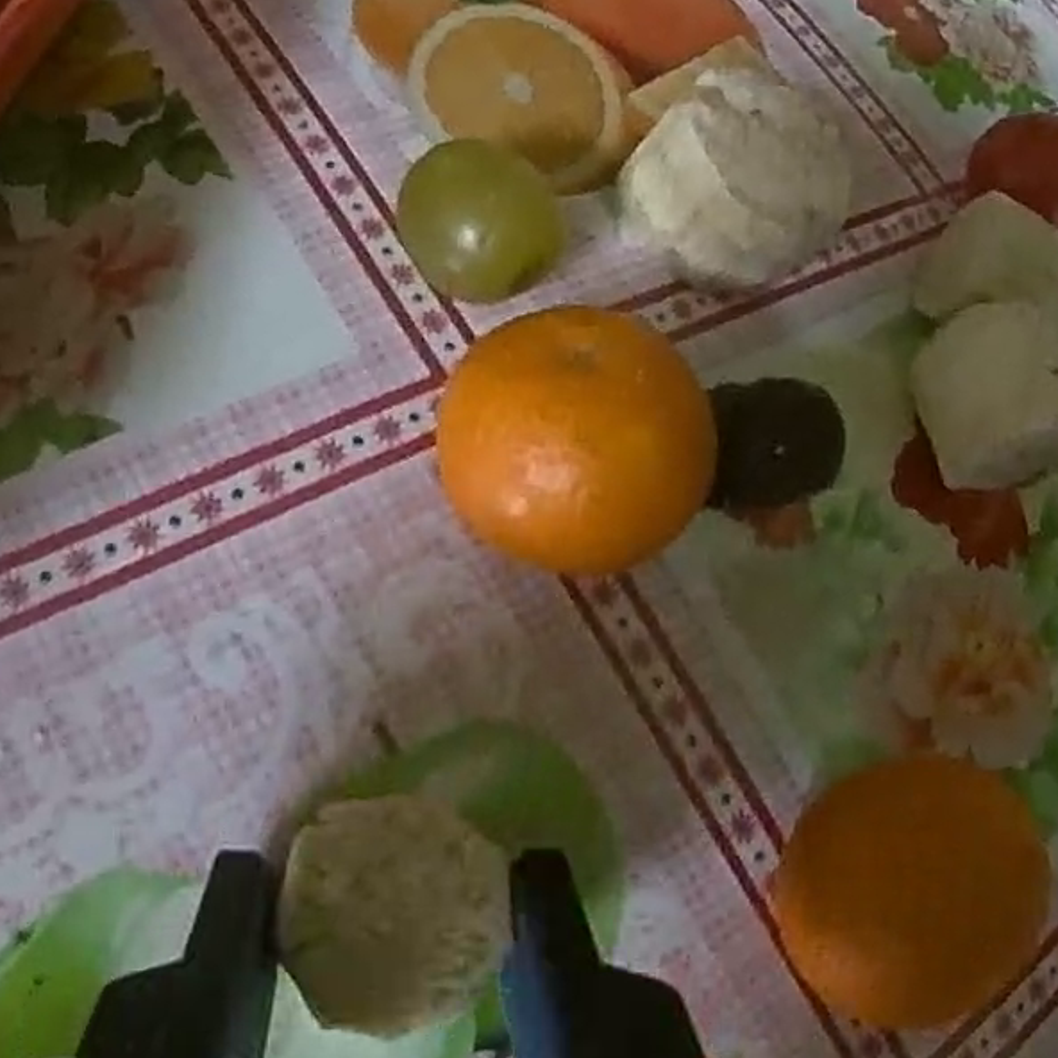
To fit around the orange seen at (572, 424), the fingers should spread 34 mm.
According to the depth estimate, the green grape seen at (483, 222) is 146 mm from the camera.
